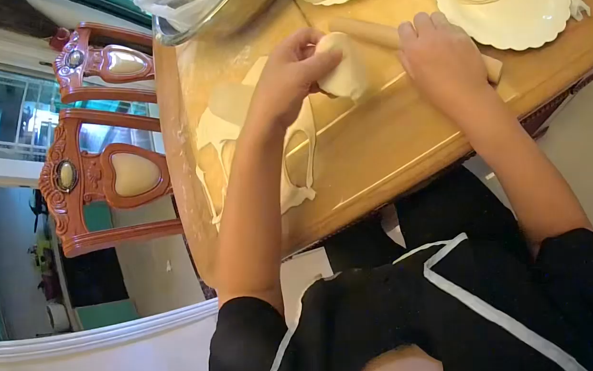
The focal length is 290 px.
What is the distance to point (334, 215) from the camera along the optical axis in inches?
15.17

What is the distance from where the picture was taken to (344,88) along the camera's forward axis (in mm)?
291

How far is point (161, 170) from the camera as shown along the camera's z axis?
3.048ft

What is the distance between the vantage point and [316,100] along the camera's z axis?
0.402m

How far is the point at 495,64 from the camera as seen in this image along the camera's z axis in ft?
0.791

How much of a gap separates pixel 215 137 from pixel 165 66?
33.6cm

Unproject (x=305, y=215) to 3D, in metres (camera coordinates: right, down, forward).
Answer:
(0.012, 0.042, 0.408)

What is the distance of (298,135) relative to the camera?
414 millimetres

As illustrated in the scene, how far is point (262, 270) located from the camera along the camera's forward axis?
0.337 meters

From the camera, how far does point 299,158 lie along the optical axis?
1.343ft

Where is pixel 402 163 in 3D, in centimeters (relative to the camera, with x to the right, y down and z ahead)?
(12.3, -2.6, 32.8)

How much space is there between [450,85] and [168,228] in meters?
0.683

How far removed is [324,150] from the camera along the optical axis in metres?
0.389

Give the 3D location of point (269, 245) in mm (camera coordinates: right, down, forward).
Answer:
(-33, 70, 339)
